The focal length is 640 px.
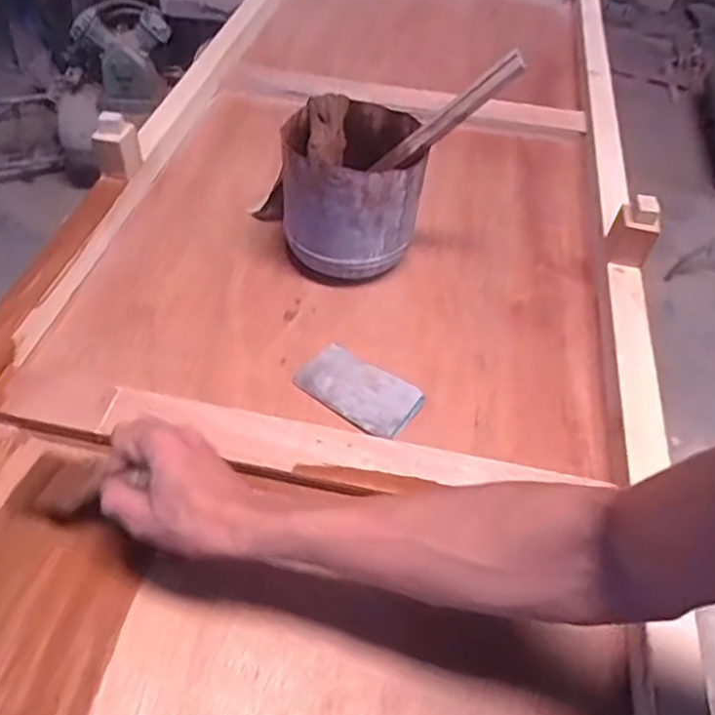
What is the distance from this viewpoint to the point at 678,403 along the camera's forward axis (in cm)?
218.5

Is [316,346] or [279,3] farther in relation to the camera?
[279,3]

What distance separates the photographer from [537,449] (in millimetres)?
604

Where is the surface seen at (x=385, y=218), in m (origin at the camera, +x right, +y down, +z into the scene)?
(0.029, -0.143, 0.657)

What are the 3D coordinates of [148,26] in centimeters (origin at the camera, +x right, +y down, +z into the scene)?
(-74.9, -118.6, 226.2)

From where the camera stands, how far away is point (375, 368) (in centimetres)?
63.7

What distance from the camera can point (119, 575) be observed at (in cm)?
48.9

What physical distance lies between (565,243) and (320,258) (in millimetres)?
303

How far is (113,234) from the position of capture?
2.309ft

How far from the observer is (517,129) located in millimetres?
935

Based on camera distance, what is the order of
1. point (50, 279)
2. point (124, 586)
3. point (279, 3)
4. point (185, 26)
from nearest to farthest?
1. point (124, 586)
2. point (50, 279)
3. point (279, 3)
4. point (185, 26)

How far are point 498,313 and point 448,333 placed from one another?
0.228ft

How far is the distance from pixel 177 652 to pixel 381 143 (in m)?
0.544

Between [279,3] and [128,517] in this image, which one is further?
[279,3]

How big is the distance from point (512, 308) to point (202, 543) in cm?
43.8

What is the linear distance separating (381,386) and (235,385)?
0.144 m

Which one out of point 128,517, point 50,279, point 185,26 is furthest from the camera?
point 185,26

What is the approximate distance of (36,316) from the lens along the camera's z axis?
2.026 ft

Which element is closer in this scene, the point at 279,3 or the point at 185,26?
the point at 279,3

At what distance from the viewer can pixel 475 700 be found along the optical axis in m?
0.463

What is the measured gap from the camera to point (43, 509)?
51.0 centimetres

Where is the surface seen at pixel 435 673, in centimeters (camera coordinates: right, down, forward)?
(5.6, 22.8, 47.3)

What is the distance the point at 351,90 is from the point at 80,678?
0.844m
